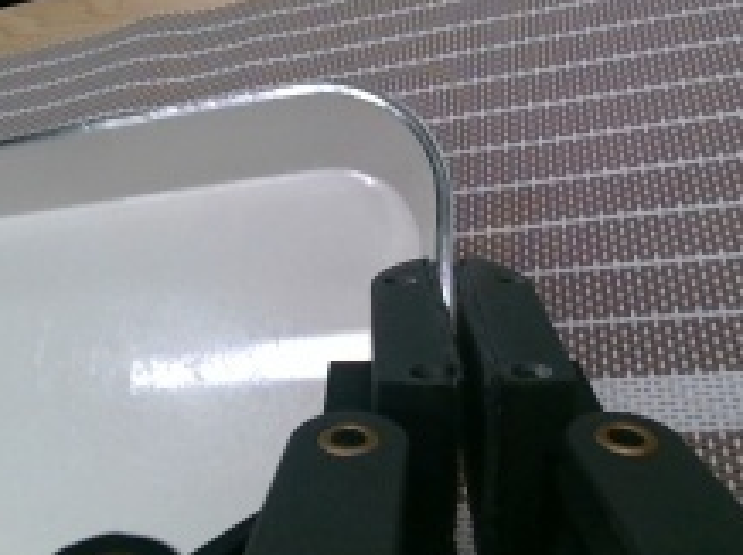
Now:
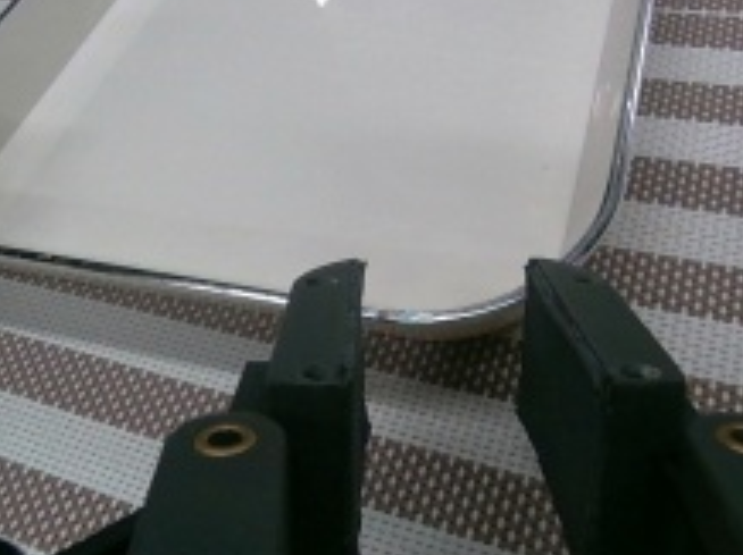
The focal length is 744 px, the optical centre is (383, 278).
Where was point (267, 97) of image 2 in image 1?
[48, 534]
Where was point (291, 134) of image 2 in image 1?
out of view
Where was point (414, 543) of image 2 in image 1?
out of view
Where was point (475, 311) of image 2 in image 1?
out of view
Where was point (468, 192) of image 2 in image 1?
out of view
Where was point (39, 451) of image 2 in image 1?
out of view
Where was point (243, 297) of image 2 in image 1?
out of view
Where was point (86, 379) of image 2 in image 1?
out of view
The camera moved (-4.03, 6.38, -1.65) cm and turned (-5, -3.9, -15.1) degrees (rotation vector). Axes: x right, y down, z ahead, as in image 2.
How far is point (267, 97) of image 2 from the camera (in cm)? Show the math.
Same point in image 1: (48, 534)
Lens distortion: small
With the camera's turn undone = (48, 534) rotated by (5, 3.9, 15.1) degrees = (69, 374)
Disparity in y = 374 - 97 = 277 px
Pixels from centre = 374 - 278 = 96 px
Depth = (focal length * move down - pixels from centre * move ahead) / disparity = (744 * 6.38 - 96 * (-1.65)) / 277 = (4746.72 - (-158.4)) / 277 = 4905.12 / 277 = 17.7 cm
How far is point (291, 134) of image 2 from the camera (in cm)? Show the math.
Same point in image 1: out of view, so can't triangulate
Depth by eye ~ 16.6 cm
